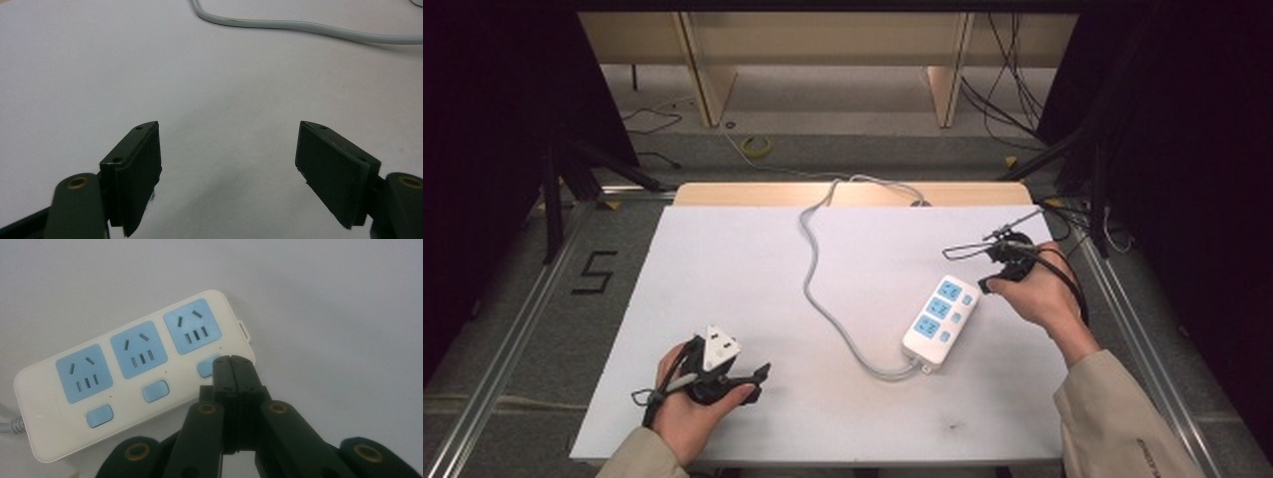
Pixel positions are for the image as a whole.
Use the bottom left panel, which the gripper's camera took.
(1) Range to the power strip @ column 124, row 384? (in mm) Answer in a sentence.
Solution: The power strip @ column 124, row 384 is at a depth of 152 millimeters.
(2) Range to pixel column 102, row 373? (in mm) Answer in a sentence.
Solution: Pixel column 102, row 373 is at a depth of 153 millimeters.
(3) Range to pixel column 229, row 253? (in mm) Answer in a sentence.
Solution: Pixel column 229, row 253 is at a depth of 201 millimeters.
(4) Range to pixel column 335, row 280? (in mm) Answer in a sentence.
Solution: Pixel column 335, row 280 is at a depth of 196 millimeters.
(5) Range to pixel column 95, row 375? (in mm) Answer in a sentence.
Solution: Pixel column 95, row 375 is at a depth of 153 millimeters.
